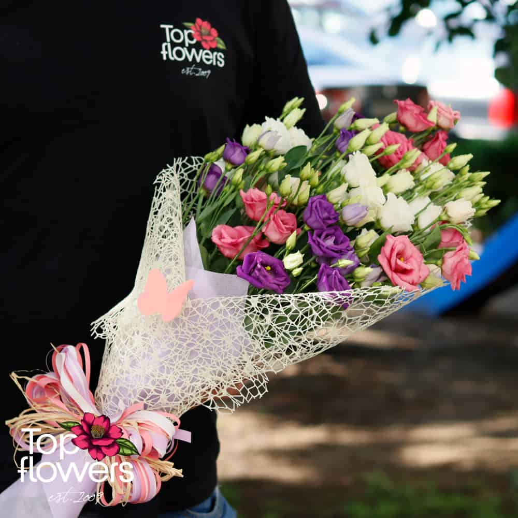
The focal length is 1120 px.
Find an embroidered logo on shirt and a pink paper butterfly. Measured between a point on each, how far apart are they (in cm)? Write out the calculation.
Embroidered logo on shirt: at (191, 47), depth ≈ 124.6 cm
Pink paper butterfly: at (162, 297), depth ≈ 109.1 cm
Gap across the image ≈ 27.2 cm
Depth gap = 124.6 - 109.1 = 15.5 cm
Distance = √(gap across the image² + depth gap²) = √(27.2² + 15.5²) = 31.3 cm
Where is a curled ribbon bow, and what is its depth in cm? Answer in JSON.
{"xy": [78, 405], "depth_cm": 113.9}
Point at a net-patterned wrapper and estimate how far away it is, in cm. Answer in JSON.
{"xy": [216, 322], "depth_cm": 110.9}
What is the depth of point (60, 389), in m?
1.149
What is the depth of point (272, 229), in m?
1.115
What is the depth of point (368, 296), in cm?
111.7
